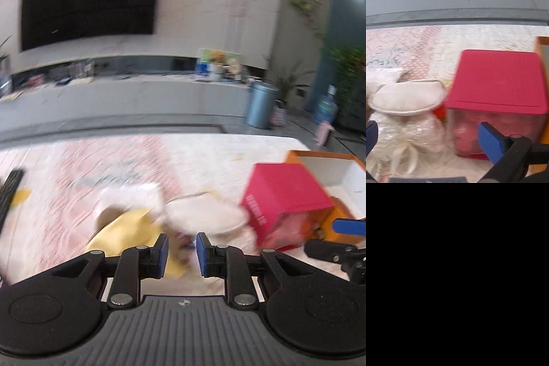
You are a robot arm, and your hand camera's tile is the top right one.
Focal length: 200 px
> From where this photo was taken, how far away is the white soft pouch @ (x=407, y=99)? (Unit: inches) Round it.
12 inches
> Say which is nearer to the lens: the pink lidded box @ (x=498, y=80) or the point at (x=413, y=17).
the pink lidded box @ (x=498, y=80)
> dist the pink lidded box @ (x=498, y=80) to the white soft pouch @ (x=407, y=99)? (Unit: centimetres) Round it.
14 centimetres
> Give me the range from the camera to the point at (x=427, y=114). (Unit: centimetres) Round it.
30 centimetres
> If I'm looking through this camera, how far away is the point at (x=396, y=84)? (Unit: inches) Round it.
14 inches
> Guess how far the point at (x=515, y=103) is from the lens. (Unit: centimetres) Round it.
23 centimetres
